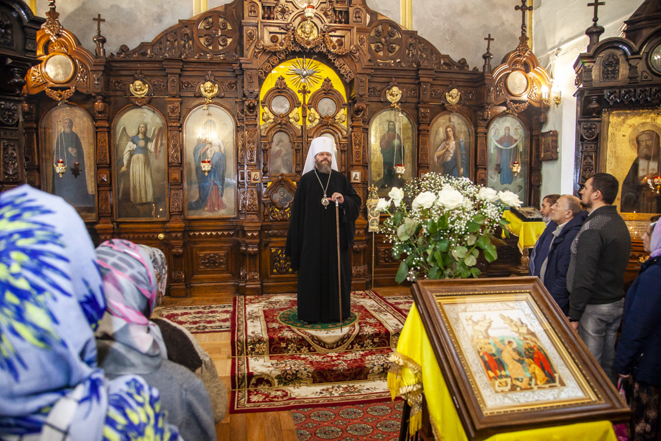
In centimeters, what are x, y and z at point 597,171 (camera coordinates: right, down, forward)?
(350, -64, 583)

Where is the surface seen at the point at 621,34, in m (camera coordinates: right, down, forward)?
(3.99, -2.55, 6.10)

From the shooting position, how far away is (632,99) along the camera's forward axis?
5.77 metres

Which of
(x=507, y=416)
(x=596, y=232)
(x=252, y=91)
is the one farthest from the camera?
(x=252, y=91)

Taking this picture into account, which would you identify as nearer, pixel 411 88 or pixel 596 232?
pixel 596 232

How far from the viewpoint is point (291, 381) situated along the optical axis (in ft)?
14.4

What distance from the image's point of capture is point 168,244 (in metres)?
7.27

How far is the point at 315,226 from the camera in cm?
539

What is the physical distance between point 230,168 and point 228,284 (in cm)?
194

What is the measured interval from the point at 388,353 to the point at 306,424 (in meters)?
1.58

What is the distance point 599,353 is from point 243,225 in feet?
17.2

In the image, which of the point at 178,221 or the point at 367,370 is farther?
the point at 178,221

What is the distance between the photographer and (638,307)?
8.43 ft

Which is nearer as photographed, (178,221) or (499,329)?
(499,329)

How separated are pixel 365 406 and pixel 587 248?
2.25 metres

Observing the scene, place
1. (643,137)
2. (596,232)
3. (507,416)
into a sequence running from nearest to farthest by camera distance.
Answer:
(507,416), (596,232), (643,137)

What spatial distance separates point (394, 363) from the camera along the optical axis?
7.28ft

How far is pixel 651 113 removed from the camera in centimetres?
584

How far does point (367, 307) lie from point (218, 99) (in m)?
4.16

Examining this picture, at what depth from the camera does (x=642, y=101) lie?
5770 millimetres

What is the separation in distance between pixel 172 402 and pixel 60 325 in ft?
1.93

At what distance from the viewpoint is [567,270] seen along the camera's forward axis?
10.9 feet

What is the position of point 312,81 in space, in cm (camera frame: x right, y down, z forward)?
(-31, -233, 742)
